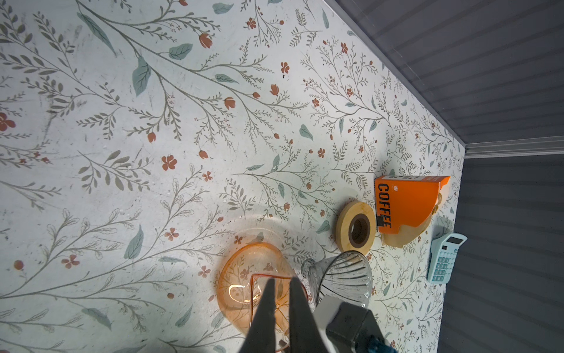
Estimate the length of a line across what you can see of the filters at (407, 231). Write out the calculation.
Actual span ≈ 10.8 cm
Opposite edges: (385, 244), (432, 219)
Apparent span = √((432 − 385)² + (244 − 219)²) = 53 px
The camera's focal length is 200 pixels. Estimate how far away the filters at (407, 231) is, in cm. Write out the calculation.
Depth = focal length × actual span / apparent span = 200 × 10.8 / 53 = 40.8 cm
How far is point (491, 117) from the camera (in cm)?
56.6
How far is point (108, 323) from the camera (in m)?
0.209
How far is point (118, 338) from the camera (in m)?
0.213
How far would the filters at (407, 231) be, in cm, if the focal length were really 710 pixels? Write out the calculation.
Depth = focal length × actual span / apparent span = 710 × 10.8 / 53 = 144.7 cm
